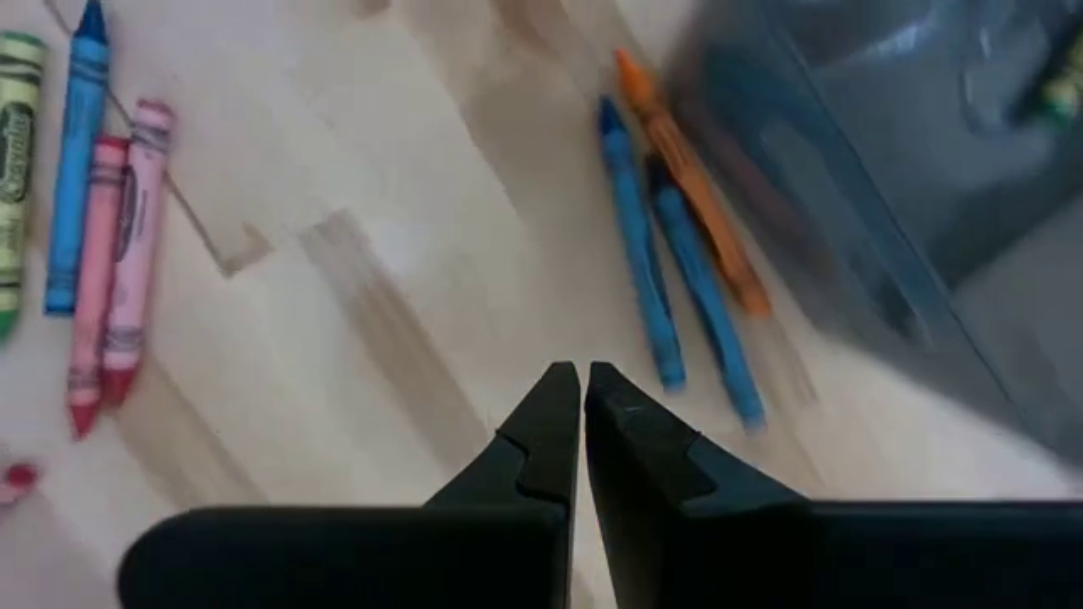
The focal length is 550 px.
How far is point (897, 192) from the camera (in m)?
0.176
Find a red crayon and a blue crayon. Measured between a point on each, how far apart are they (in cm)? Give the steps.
Red crayon: pixel (153, 126), depth: about 15.8 cm
Blue crayon: pixel (633, 213), depth: about 17.0 cm
Difference in the image plane: about 14.3 cm
Depth difference = 17.0 - 15.8 = 1.2 cm
Straight-line distance = sqrt(difference in the image plane^2 + depth difference^2) = sqrt(14.3^2 + 1.2^2) = 14.4 cm
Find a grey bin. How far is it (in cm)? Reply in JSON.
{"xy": [904, 185], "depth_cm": 17.6}
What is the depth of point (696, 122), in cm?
17.1
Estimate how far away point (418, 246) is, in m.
0.172
